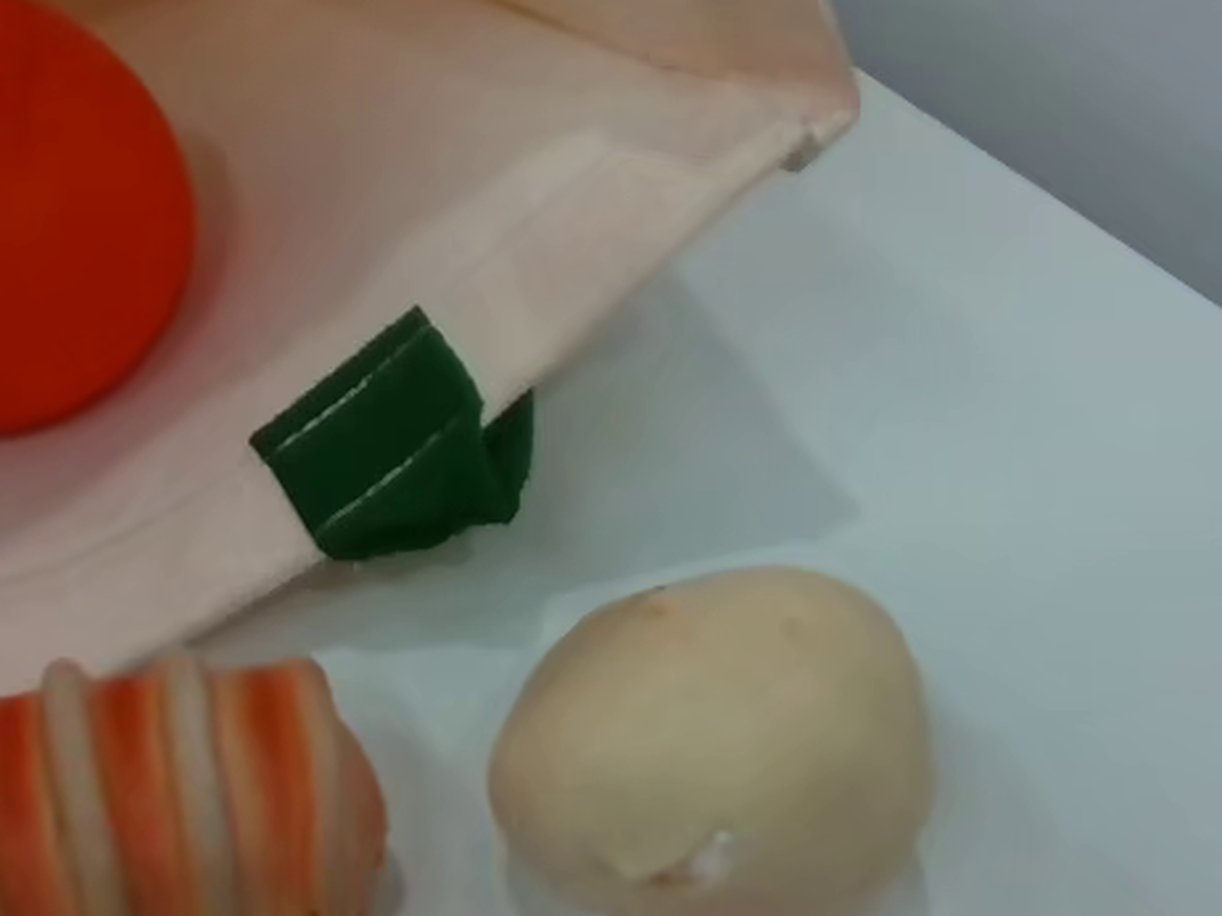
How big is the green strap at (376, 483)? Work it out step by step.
Real size ~ 3.5 cm
Edge pixels: (313, 534), (479, 400)
Size in the image = sqrt((479 - 313)**2 + (534 - 400)**2) = 213 px
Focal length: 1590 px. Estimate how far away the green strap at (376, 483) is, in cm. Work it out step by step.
Distance = focal length * real size / size in the image = 1590 * 3.5 / 213 = 26.1 cm
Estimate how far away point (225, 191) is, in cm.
32.5
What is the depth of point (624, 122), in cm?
28.8
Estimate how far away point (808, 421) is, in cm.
30.8
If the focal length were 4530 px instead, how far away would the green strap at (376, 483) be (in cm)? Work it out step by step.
Distance = focal length * real size / size in the image = 4530 * 3.5 / 213 = 74.4 cm
